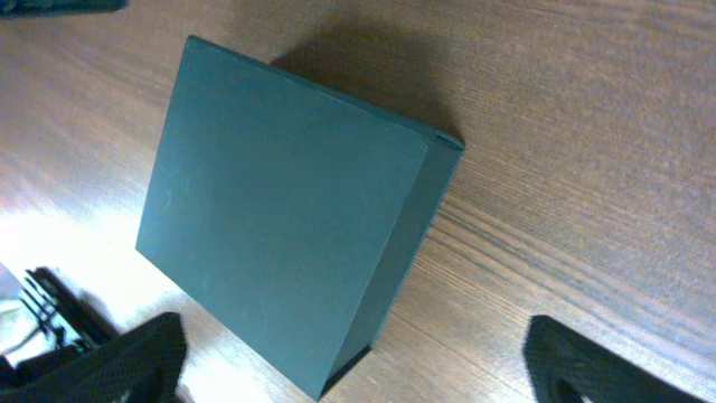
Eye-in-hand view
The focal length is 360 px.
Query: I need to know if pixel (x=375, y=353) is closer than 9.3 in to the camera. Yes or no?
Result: No
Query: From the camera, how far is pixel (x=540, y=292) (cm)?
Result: 24.0 cm
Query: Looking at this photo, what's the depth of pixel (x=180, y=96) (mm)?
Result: 269 mm
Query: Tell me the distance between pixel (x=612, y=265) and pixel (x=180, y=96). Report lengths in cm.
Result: 31.4 cm
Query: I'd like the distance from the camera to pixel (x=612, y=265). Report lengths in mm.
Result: 220 mm
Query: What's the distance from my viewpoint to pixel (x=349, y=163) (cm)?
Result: 20.7 cm
